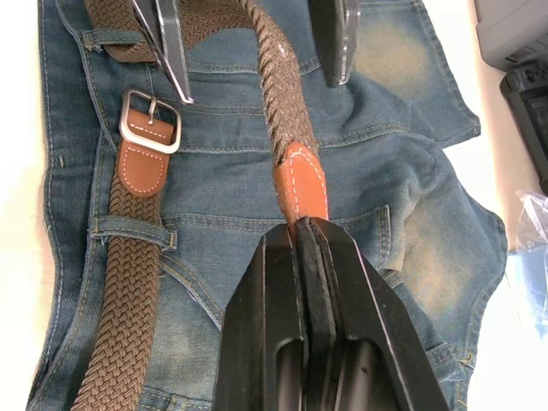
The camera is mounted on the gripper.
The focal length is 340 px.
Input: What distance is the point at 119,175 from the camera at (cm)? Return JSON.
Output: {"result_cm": 20.7}
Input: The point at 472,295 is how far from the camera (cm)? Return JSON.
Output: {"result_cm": 33.7}
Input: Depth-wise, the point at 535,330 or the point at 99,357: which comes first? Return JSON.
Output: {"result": "point at 99,357"}
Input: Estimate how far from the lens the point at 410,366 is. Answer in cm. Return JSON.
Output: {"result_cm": 5.4}
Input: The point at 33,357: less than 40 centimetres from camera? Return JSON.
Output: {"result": true}
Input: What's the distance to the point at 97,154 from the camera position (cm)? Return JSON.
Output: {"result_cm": 21.3}
